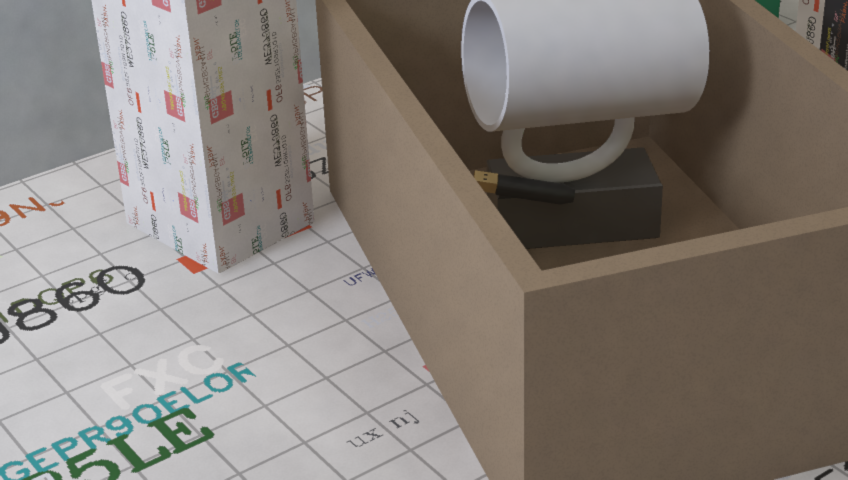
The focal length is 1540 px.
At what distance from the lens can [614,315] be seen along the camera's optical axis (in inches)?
22.33

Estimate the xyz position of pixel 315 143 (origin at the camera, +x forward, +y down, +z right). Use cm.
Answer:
(90.4, -5.7, -6.4)

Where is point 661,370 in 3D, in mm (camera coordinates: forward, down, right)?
(588, 50, 91)

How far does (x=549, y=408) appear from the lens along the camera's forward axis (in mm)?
580

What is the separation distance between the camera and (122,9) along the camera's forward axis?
747mm

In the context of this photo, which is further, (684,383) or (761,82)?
(761,82)

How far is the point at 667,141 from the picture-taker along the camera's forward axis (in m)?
0.87

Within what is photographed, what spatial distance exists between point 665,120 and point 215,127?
0.27 metres

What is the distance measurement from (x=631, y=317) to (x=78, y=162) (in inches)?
17.06

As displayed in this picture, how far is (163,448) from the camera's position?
67.0 centimetres

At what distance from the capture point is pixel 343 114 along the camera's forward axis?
783mm

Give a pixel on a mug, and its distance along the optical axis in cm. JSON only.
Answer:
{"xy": [580, 70], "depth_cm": 71.5}

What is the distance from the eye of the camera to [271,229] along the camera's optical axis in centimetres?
80.4

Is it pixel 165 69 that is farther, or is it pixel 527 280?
pixel 165 69

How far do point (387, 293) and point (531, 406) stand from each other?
200 millimetres

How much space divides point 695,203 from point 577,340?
10.97 inches

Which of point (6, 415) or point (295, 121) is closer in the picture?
point (6, 415)

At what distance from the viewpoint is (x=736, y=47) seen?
76.6 centimetres

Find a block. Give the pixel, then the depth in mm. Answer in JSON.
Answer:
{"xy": [594, 207], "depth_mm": 782}
